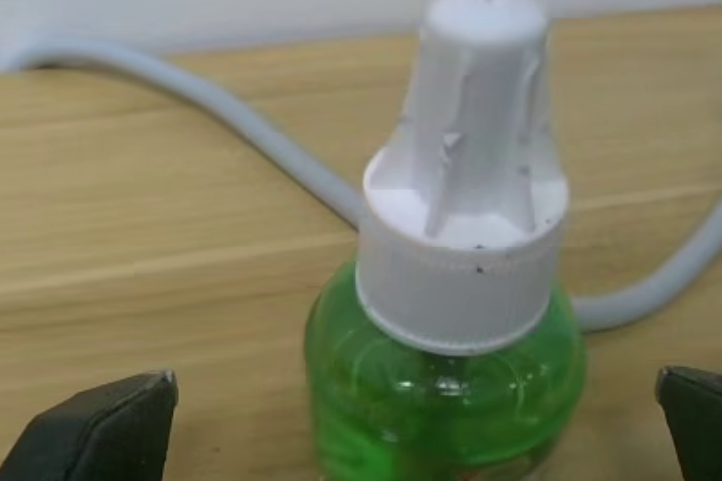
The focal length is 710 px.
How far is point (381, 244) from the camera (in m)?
0.078
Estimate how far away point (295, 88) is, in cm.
18.8
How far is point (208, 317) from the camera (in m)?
0.136
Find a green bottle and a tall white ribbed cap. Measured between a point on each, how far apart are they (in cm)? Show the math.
Green bottle: pixel (444, 349), depth ≈ 8.5 cm
Tall white ribbed cap: pixel (467, 194), depth ≈ 7.3 cm
Difference in the image plane ≈ 1.6 cm
Depth difference = 8.5 − 7.3 = 1.2 cm
Straight-line distance = √(difference in the image plane² + depth difference²) = √(1.6² + 1.2²) = 2.0 cm
